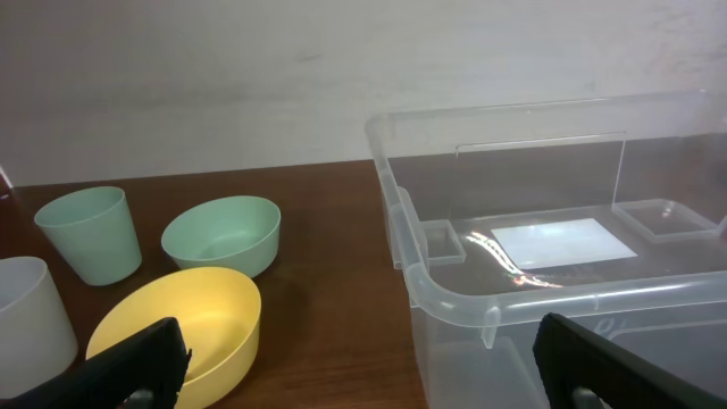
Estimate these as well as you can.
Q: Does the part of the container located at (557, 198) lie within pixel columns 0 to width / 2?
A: no
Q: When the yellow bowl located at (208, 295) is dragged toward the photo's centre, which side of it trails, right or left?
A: left
